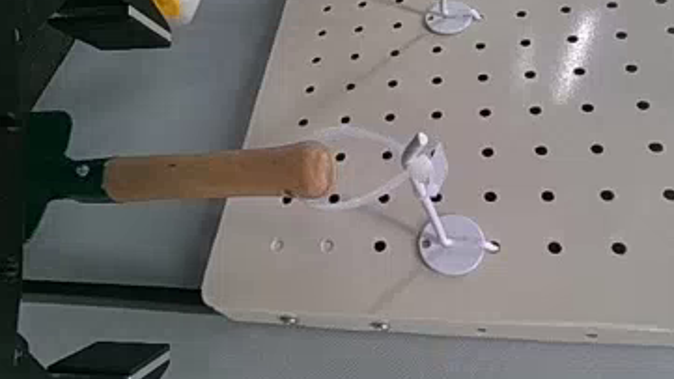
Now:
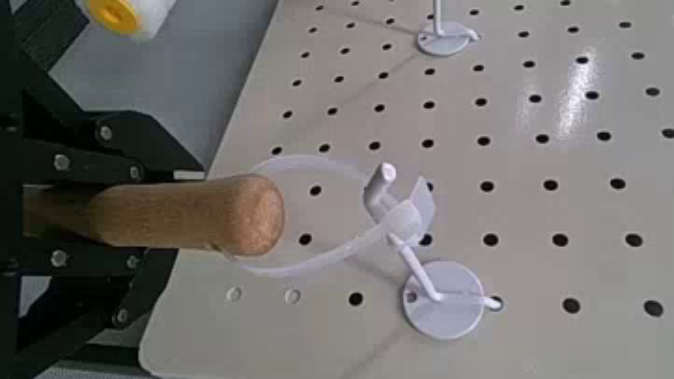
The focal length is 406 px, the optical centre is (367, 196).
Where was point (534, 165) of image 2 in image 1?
[528, 133]
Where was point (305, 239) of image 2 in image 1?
[334, 198]
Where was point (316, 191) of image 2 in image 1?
[341, 157]
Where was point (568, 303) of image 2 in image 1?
[552, 246]
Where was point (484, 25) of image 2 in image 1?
[485, 5]
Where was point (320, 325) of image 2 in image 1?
[351, 267]
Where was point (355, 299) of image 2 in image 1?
[379, 246]
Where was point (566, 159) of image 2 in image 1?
[555, 128]
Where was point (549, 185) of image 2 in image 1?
[540, 151]
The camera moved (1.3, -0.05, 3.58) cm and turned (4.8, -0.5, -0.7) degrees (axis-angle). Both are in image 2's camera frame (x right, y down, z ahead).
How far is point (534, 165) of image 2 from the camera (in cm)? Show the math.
Match in image 1: (528, 133)
Lens distortion: small
Corrected for the turn = (528, 133) rotated by (-4.8, 0.5, 0.7) degrees = (531, 169)
Parallax in y = 169 - 165 = 4 px, too small to triangulate
Depth ~ 19.7 cm
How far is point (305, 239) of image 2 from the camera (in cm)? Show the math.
Match in image 1: (334, 198)
Lens distortion: small
Corrected for the turn = (334, 198) rotated by (-4.8, 0.5, 0.7) degrees = (337, 232)
Parallax in x = 337 - 305 = 32 px
Pixels from centre = 337 - 367 = -30 px
Depth = (focal length * move right - pixels from centre * move ahead) / parallax = (406 * 1.3 - (-30) * 3.58) / 32 = (527.8 - (-107.4)) / 32 = 635.2 / 32 = 19.9 cm
